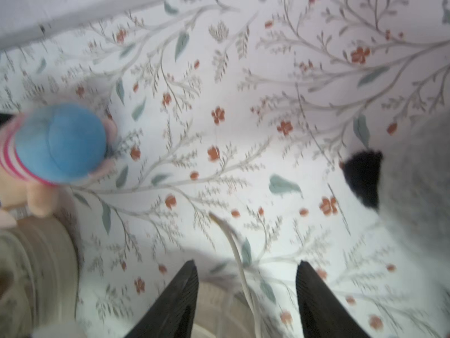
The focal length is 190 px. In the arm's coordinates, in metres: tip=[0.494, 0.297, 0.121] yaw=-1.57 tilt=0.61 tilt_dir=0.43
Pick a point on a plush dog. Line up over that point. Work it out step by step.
Plush dog: pixel (439, 187)
Spot straight below the gripper: (275, 228)
Gap right in the image ~ 0.093 m
Gap up in the image ~ 0.041 m
Image right, in the arm's axes = (cos(yaw), sin(yaw)) = (cos(-1.57), sin(-1.57)) = (0.001, -1.000)
Image up, in the arm's axes = (-sin(yaw), cos(yaw)) = (1.000, 0.001)
Move = gap right * image right + gap up * image up = 0.093 * (0.001, -1.000) + 0.041 * (1.000, 0.001) = (0.041, -0.093) m
Goal = tip + move = (0.494, 0.297) + (0.041, -0.093) = (0.535, 0.204) m
Length of the move = sqrt(0.041**2 + (-0.093)**2) = 0.102 m
Lined up already (within 0.02 m)? 0.102 >= 0.02, so no
